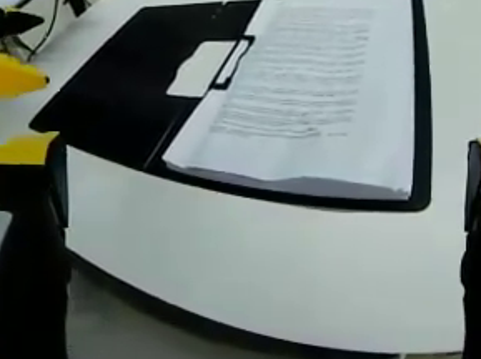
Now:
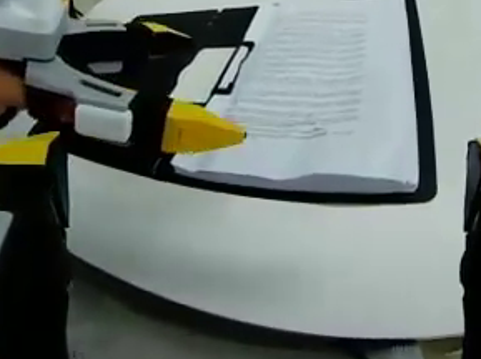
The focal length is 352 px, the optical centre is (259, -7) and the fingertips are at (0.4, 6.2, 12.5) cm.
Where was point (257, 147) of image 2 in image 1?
[249, 145]
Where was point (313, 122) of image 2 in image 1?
[308, 121]
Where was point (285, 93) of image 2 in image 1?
[281, 91]
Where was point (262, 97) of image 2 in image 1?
[258, 94]
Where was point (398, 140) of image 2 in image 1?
[394, 143]
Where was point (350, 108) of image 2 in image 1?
[347, 109]
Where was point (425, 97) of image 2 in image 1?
[425, 98]
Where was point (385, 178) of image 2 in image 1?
[376, 185]
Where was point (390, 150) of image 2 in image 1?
[385, 154]
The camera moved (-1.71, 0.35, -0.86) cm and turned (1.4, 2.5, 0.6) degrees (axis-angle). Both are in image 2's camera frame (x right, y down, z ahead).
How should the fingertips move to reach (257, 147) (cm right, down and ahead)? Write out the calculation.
In image 1: (249, 145)
Lens distortion: large, but it mostly cancels out here
Without the rotation = (249, 145) rotated by (-1.4, -2.5, -0.6) degrees = (235, 156)
Disparity in x = 235 - 257 = -22 px
Pixels from centre = 235 - 259 = -24 px
Depth = (focal length * move right - pixels from centre * move ahead) / disparity = (352 * (-1.71) - (-24) * (-0.86)) / (-22) = (-601.92 - 20.64) / (-22) = -622.56 / (-22) = 28.3 cm
Right of the camera: about -0.2 cm
Down from the camera: about 13.3 cm
Offset = (right, down, depth) - fingertips = (-0.2, 13.3, 28.3) - (0.4, 6.2, 12.5) = (-0.6, 7.1, 15.8) cm
Is that point where the fingertips would close? no
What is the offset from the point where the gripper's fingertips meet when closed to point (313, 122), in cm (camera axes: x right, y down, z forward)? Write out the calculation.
In image 1: (308, 121)
Lens distortion: small
Without the rotation = (308, 121) rotated by (-1.4, -2.5, -0.6) degrees = (294, 130)
Disparity in x = 294 - 313 = -19 px
Pixels from centre = 294 - 259 = 35 px
Depth = (focal length * move right - pixels from centre * move ahead) / disparity = (352 * (-1.71) - 35 * (-0.86)) / (-19) = (-601.92 - (-30.1)) / (-19) = -571.82 / (-19) = 30.1 cm
Right of the camera: about 4.9 cm
Down from the camera: about 11.7 cm
Offset = (right, down, depth) - fingertips = (4.9, 11.7, 30.1) - (0.4, 6.2, 12.5) = (4.5, 5.5, 17.6) cm
Is that point where the fingertips would close? no
